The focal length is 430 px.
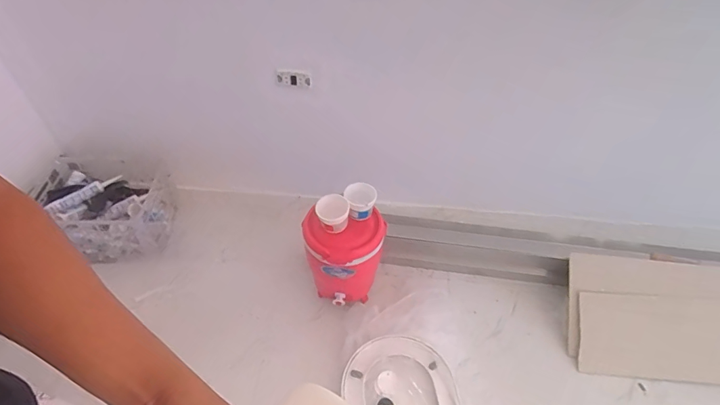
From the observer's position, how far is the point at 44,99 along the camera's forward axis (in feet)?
4.834

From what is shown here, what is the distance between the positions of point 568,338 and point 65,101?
1.840m

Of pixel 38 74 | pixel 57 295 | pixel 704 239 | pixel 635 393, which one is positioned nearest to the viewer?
pixel 57 295

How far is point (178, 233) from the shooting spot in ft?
5.150

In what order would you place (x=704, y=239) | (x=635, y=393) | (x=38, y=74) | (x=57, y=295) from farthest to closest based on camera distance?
(x=704, y=239), (x=38, y=74), (x=635, y=393), (x=57, y=295)

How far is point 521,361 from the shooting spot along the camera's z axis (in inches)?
51.40

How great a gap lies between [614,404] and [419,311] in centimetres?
59.4

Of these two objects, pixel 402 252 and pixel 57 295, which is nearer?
pixel 57 295

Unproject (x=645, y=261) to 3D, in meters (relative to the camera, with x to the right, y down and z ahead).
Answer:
(0.866, 0.180, 1.308)

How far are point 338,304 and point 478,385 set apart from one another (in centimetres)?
47.6

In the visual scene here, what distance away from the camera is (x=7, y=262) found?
353mm

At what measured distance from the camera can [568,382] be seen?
125.0cm

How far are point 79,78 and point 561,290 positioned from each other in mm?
1790

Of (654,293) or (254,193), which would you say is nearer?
(654,293)

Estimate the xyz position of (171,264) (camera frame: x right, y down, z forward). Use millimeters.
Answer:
(-656, 216, 1500)

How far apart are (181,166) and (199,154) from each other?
8.6 centimetres

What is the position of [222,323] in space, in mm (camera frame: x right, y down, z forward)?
(-444, 391, 1395)

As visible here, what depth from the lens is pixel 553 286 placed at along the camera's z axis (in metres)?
1.420

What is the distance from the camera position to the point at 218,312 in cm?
142.1

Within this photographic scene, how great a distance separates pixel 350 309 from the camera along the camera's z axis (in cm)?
140.0

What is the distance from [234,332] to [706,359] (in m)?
1.395

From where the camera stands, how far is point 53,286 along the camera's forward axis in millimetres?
363

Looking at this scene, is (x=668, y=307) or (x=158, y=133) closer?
(x=668, y=307)
